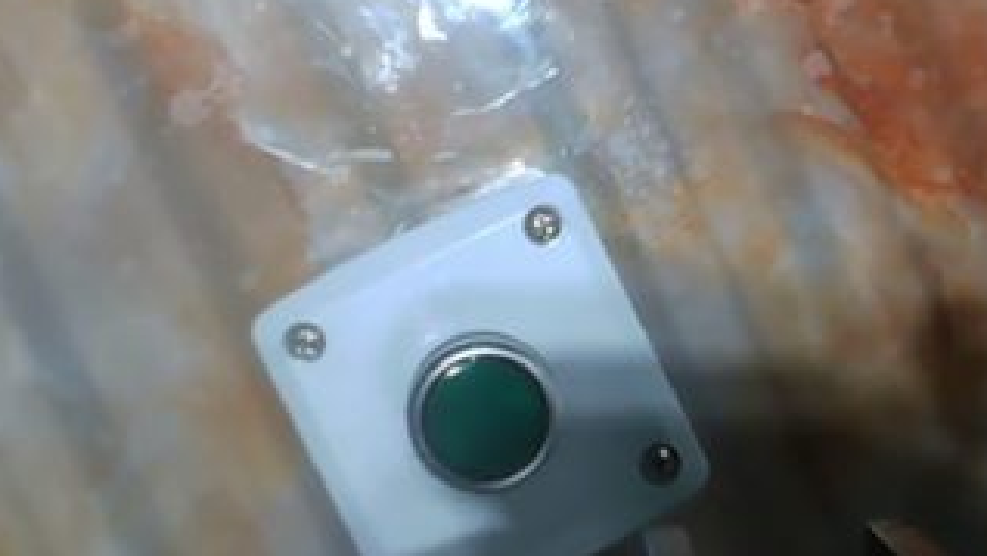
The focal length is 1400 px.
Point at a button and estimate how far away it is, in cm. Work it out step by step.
Location: (482, 414)
Edge pixels: (482, 343), (482, 489)
Size in pixels = 489 - 343 = 146 px
Physical size ≈ 2.8 cm
Distance = focal length · physical size / size in pixels = 1400 · 2.8 / 146 = 26.8 cm
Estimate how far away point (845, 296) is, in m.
0.355
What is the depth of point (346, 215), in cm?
34.4
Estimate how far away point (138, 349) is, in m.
0.343
